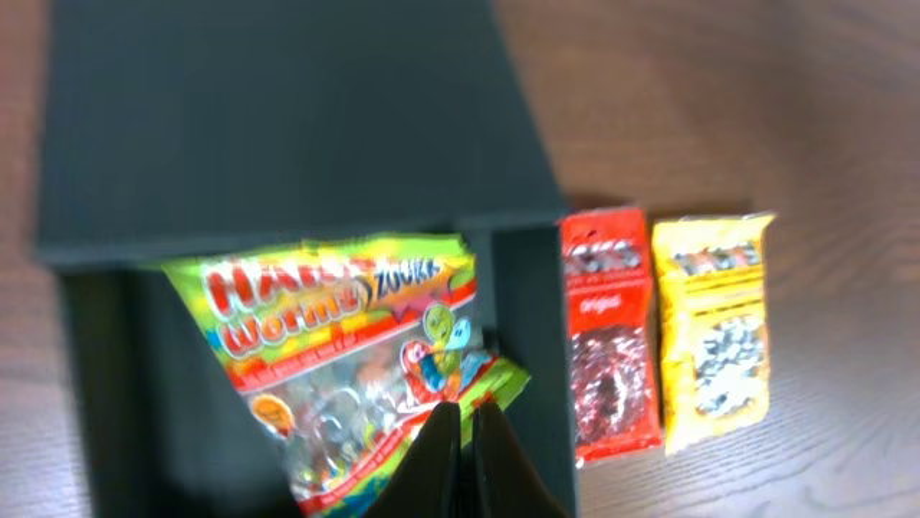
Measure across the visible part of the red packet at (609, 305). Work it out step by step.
True size ≈ 16.3 cm
Edges: (603, 210), (619, 452)
Apparent size = √((619 − 603)² + (452 − 210)²) = 243 px
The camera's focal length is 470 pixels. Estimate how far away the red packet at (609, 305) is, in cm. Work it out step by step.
Depth = focal length × true size ÷ apparent size = 470 × 16.3 ÷ 243 = 31.5 cm
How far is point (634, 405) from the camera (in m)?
0.311
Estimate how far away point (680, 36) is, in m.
0.350
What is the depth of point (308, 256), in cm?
23.4
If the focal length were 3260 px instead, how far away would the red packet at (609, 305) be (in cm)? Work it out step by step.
Depth = focal length × true size ÷ apparent size = 3260 × 16.3 ÷ 243 = 218.7 cm
